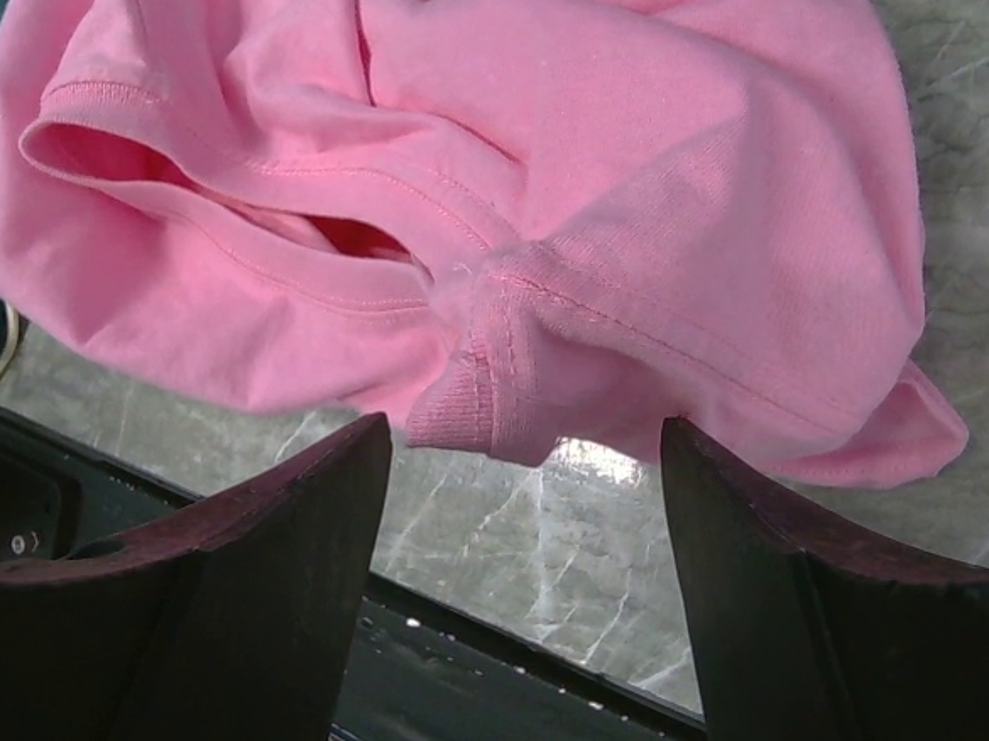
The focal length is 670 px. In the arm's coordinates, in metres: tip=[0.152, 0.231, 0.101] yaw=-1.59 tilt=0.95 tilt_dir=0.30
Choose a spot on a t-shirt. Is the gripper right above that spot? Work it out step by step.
T-shirt: pixel (550, 205)
Spot straight below the gripper: (522, 434)
Offset right in the image ~ 0.003 m
Offset up in the image ~ 0.053 m
Image right, in the arm's axes = (cos(yaw), sin(yaw)) = (cos(-1.59), sin(-1.59)) = (-0.019, -1.000)
Image up, in the arm's axes = (-sin(yaw), cos(yaw)) = (1.000, -0.019)
Move = offset right * image right + offset up * image up = 0.003 * (-0.019, -1.000) + 0.053 * (1.000, -0.019) = (0.053, -0.004) m
New position = tip + move = (0.152, 0.231) + (0.053, -0.004) = (0.205, 0.227) m
Length of the move = sqrt(0.053**2 + (-0.004)**2) = 0.053 m
Lined up (within 0.02 m)? 0.053 >= 0.02, so no
